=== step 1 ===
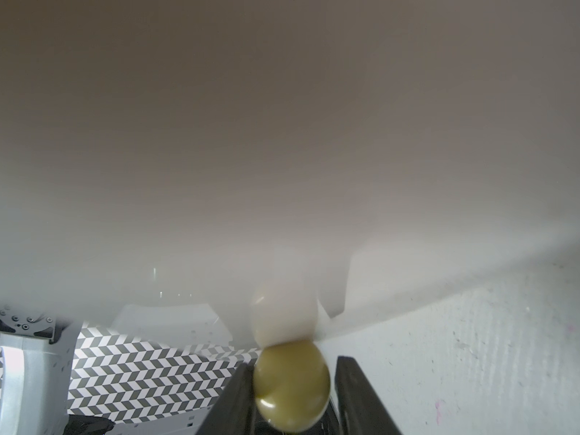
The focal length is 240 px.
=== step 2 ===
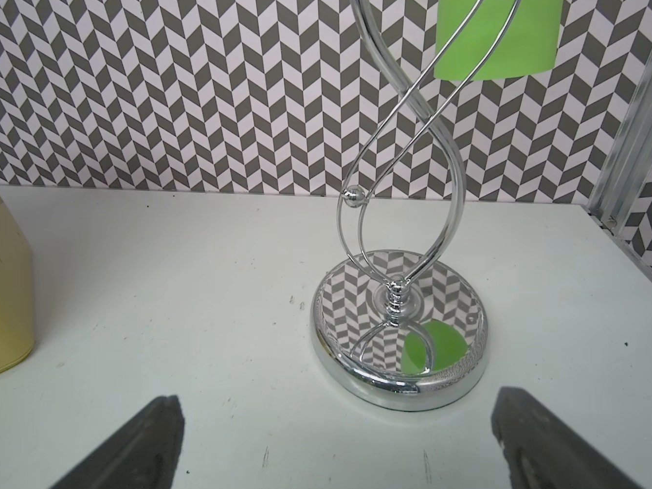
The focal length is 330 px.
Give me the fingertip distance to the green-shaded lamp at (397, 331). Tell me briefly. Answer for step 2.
Something like 17.7 centimetres.
